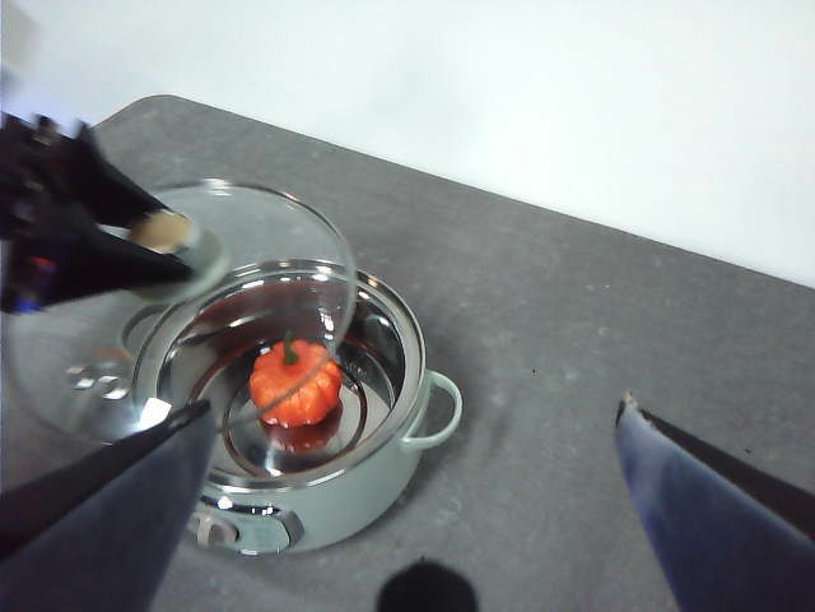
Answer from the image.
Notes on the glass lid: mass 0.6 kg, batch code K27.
Q: Is the gripper more to the left than the pumpkin at (x=297, y=383) is? Answer yes or no.
A: No.
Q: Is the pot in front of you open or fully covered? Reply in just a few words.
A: Open, lid lifted off.
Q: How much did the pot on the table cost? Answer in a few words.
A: Can't tell from the photo.
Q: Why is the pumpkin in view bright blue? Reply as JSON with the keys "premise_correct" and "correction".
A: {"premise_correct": false, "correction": "The pumpkin is orange-red, not blue."}
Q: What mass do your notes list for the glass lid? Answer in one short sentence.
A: The glass lid's listed mass is 0.6 kg.
Q: how far forward must the claw go to be level with the pumpkin at (x=297, y=383)
A: Approx. 31.2 cm.
